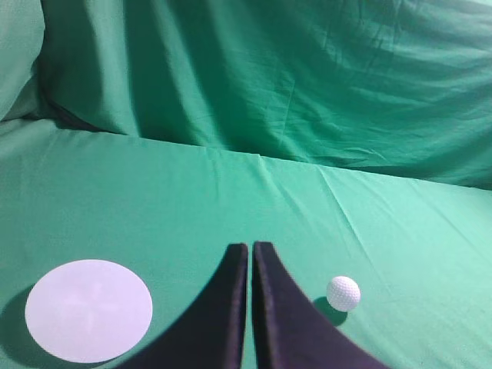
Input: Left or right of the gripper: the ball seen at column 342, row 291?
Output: right
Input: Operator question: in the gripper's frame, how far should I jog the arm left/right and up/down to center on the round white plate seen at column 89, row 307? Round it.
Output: left by 16 centimeters, down by 19 centimeters
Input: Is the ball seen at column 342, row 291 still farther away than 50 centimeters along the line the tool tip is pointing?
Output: no
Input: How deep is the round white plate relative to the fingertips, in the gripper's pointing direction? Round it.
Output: 20 centimeters
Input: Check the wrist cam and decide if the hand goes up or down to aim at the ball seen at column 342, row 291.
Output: down
